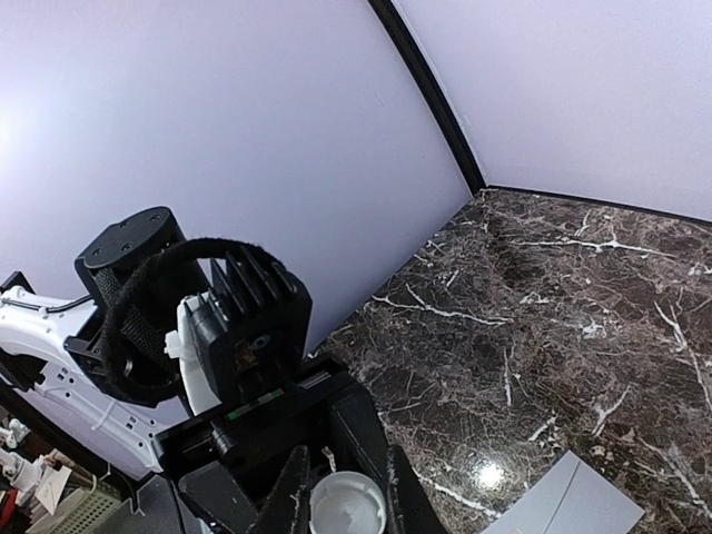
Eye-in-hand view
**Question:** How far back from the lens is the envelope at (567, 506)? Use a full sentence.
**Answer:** The distance between the lens and the envelope at (567, 506) is 0.274 metres.

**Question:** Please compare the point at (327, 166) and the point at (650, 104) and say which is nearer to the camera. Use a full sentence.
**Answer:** Of the point at (327, 166) and the point at (650, 104), the lower depth value goes to the point at (650, 104).

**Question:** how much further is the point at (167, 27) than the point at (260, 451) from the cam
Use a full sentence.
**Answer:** The point at (167, 27) is more remote from the camera than the point at (260, 451) by 0.338 metres.

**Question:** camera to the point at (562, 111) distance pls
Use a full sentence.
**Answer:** The point at (562, 111) has a depth from the camera of 0.525 metres.

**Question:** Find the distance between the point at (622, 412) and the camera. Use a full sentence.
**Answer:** The distance between the lens and the point at (622, 412) is 0.308 metres.

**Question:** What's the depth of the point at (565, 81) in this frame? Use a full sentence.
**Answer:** Judging by eye, the point at (565, 81) is 0.480 metres from the camera.

